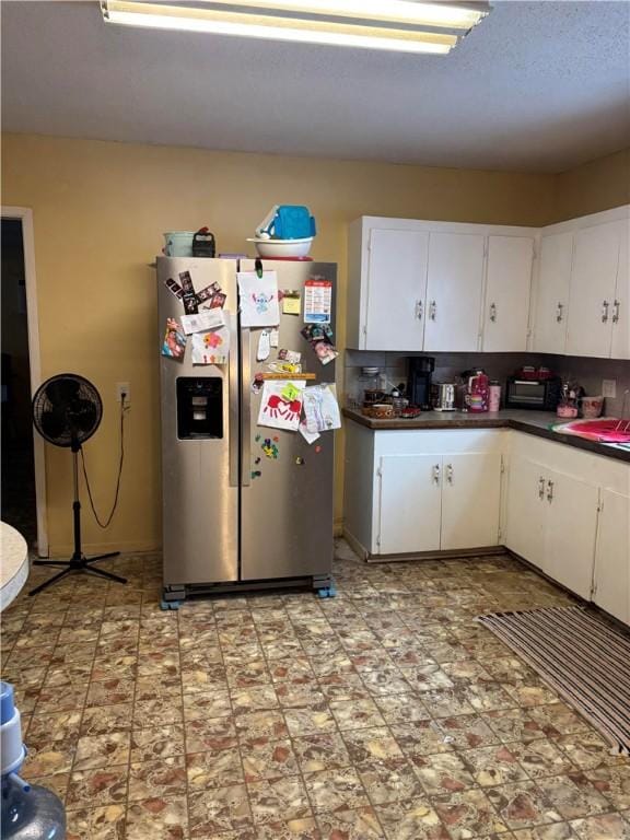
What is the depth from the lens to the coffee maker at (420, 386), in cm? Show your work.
Edge pixels: (422, 355), (420, 409)
True size across the view ≈ 35.9 cm
Size in pixels = √((422 − 420)² + (409 − 355)²) = 54 px
Focal length ≈ 620 px
Depth = focal length × true size ÷ size in pixels = 620 × 35.9 ÷ 54 = 412.2 cm
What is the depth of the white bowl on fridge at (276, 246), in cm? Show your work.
Edge pixels: (247, 240), (313, 241)
True size across the view ≈ 33.9 cm
Size in pixels = √((313 − 247)² + (241 − 240)²) = 66 px
Depth = focal length × true size ÷ size in pixels = 620 × 33.9 ÷ 66 = 318.5 cm
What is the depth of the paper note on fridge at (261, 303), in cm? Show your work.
Edge pixels: (255, 271), (255, 328)
True size across the view ≈ 28.0 cm
Size in pixels = 328 − 271 = 57 px
Depth = focal length × true size ÷ size in pixels = 620 × 28.0 ÷ 57 = 304.6 cm
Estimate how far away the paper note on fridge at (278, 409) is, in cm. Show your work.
Edge pixels: (285, 379), (277, 429)
True size across the view ≈ 25.8 cm
Size in pixels = √((285 − 277)² + (429 − 379)²) = 51 px
Depth = focal length × true size ÷ size in pixels = 620 × 25.8 ÷ 51 = 313.6 cm
